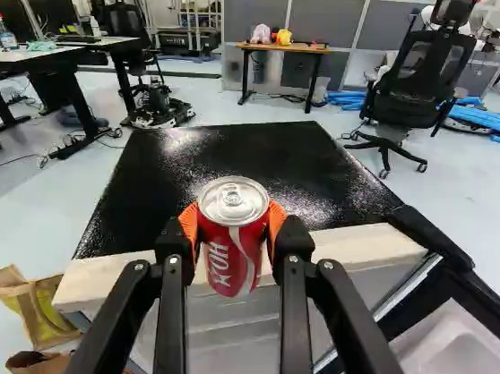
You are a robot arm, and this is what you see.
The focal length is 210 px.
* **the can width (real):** 4.7cm
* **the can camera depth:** 16.3cm
